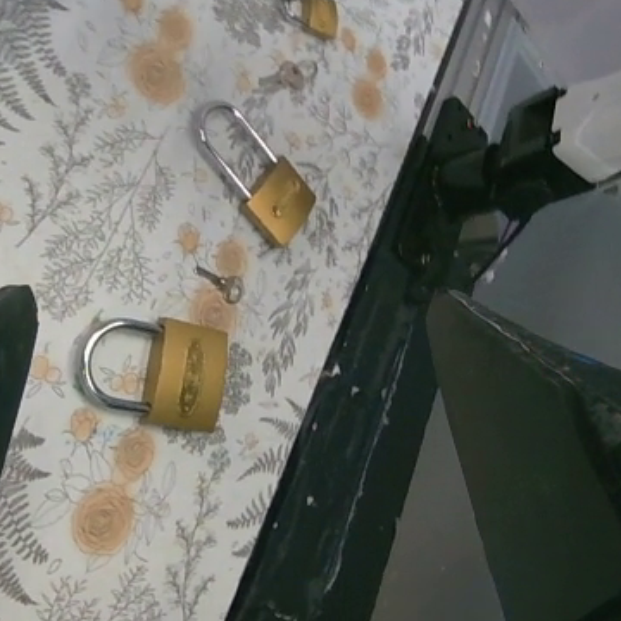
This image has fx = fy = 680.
- distance from fingertips to the small key at (230, 285)? (in cm)
- ~33.3 cm
